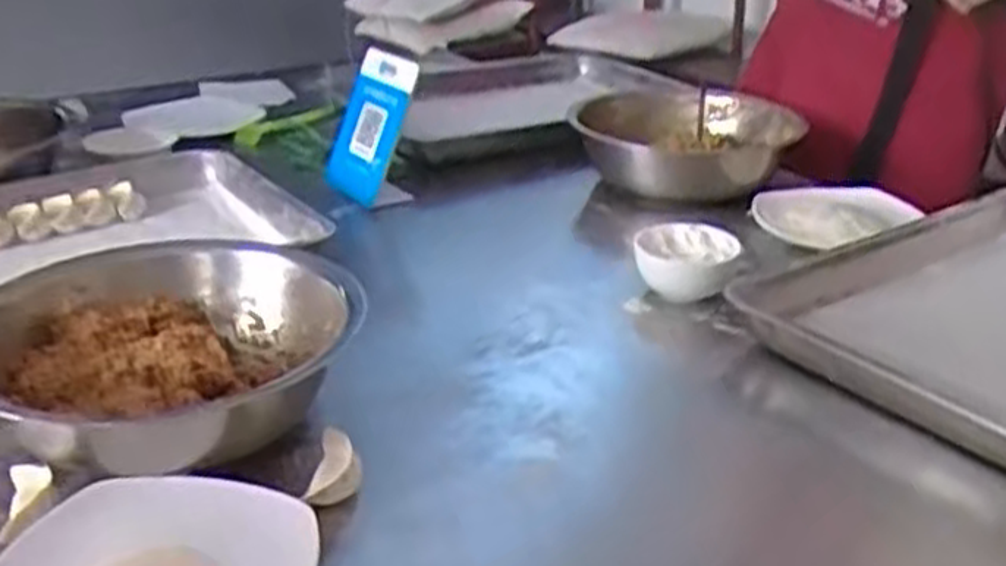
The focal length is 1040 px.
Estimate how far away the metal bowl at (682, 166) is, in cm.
130.2
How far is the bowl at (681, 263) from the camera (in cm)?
101.2
